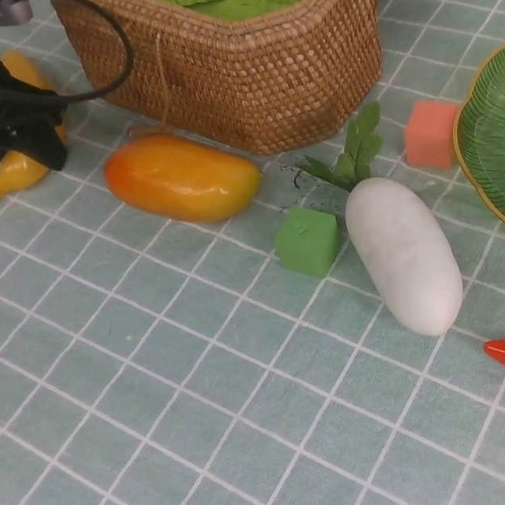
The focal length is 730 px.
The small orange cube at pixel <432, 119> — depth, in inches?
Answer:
21.8 inches
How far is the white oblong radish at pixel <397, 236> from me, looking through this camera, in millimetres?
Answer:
474 millimetres
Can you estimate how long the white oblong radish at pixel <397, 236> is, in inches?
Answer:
4.7 inches
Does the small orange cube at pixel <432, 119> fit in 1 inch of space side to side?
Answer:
no
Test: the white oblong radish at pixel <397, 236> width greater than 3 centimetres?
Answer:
yes
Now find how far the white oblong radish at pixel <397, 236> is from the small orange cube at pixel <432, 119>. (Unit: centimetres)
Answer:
12.7 centimetres
